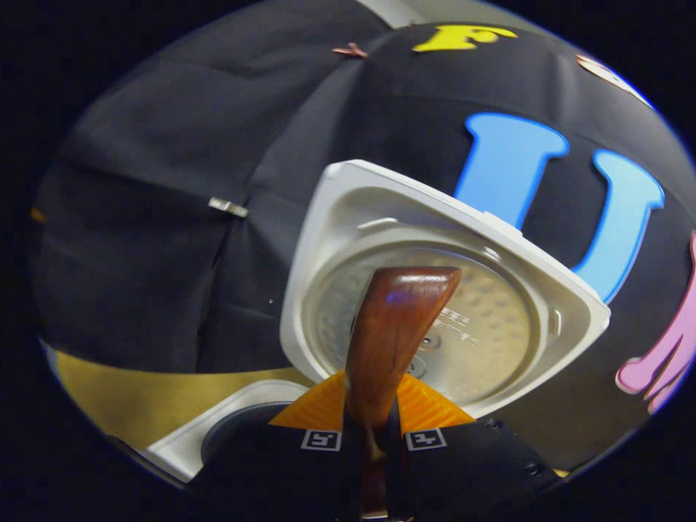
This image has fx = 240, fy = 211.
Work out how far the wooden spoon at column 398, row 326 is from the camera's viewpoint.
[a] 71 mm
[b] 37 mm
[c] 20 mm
[a]
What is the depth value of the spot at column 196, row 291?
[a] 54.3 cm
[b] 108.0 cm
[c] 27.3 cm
[a]
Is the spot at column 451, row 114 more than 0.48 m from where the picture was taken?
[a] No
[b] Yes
[a]
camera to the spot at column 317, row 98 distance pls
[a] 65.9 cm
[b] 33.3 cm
[b]
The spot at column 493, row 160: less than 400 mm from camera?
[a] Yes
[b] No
[a]
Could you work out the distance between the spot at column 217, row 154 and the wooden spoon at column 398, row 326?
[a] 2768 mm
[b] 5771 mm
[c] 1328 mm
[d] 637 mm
[d]
